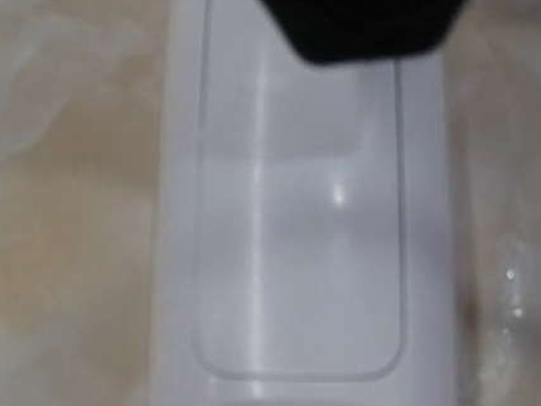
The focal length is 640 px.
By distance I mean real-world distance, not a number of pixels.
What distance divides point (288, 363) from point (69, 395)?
0.042 metres

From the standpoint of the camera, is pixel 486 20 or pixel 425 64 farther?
pixel 486 20

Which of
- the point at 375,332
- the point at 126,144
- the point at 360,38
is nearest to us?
the point at 360,38

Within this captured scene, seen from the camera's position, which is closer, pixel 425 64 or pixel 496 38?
pixel 425 64

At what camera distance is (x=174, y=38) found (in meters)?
0.103

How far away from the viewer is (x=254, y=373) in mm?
81

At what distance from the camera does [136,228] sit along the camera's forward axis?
4.20 inches

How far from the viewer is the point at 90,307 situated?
0.104 m

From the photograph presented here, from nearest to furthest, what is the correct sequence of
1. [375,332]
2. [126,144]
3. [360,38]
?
[360,38] < [375,332] < [126,144]

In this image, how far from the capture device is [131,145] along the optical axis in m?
0.110

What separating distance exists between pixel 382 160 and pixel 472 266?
35 mm

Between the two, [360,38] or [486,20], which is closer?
[360,38]

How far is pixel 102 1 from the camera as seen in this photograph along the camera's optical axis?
0.115 meters

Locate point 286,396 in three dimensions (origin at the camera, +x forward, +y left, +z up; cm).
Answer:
(8.0, -0.2, -2.5)

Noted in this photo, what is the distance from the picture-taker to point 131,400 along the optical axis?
101 millimetres

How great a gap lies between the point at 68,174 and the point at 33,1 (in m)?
0.035

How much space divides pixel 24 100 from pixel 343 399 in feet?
0.245

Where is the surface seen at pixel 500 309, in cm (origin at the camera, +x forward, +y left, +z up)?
(10.8, -4.0, -1.9)

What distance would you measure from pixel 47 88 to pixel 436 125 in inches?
2.65

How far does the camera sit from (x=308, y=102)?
0.288 ft

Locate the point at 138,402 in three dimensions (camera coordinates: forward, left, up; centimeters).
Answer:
(10.1, 2.2, -3.2)

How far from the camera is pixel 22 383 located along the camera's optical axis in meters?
0.100

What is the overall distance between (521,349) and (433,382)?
0.033 meters
